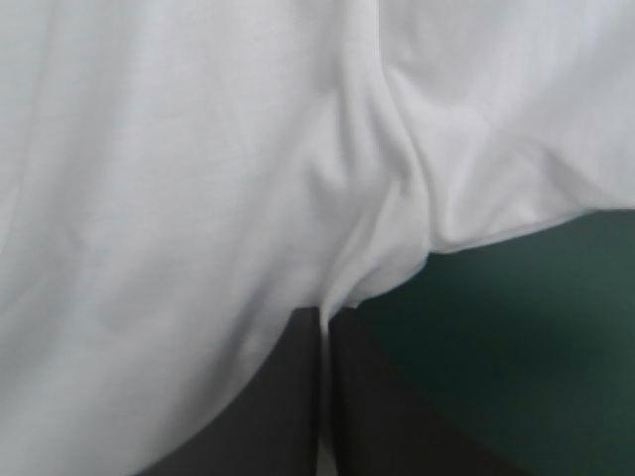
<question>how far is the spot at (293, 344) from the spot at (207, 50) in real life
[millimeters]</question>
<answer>73 millimeters.</answer>
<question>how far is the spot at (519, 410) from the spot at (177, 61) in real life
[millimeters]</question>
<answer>119 millimeters.</answer>
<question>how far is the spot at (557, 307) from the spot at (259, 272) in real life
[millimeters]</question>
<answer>72 millimeters.</answer>
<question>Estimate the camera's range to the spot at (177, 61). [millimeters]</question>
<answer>120 millimeters.</answer>
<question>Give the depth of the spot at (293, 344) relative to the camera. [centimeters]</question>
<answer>9.8 centimeters.</answer>
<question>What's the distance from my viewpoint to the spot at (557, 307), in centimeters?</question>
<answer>11.8 centimeters.</answer>
